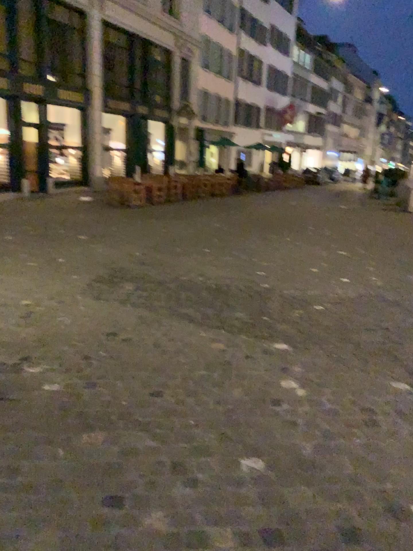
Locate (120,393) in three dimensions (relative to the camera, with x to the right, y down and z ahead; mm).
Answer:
(-477, 696, 2557)

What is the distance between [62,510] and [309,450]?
1.08m

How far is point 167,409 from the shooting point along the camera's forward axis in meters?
2.41

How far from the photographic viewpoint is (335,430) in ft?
7.36

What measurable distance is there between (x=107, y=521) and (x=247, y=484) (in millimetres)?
566

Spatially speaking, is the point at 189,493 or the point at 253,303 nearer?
the point at 189,493

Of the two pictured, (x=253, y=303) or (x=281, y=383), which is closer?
(x=281, y=383)

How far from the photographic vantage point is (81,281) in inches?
188

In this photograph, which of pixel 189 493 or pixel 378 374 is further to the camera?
pixel 378 374

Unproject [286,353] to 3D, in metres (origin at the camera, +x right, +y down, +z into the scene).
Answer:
(0.55, 0.57, 3.12)

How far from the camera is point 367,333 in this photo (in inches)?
136

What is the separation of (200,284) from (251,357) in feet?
5.70

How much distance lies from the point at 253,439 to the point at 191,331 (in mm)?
1395

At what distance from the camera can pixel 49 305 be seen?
4023mm

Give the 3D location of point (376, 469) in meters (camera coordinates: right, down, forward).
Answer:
(0.74, 0.86, 1.97)

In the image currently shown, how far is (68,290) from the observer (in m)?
4.47

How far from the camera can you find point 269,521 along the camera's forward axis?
1.69 meters

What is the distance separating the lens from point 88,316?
12.4 feet

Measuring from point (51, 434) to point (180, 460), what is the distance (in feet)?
2.11

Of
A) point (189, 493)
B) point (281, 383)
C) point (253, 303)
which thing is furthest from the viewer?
point (253, 303)

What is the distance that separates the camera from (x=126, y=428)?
2.23m

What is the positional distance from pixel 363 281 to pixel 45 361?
129 inches

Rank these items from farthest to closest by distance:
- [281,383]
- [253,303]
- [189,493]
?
[253,303], [281,383], [189,493]
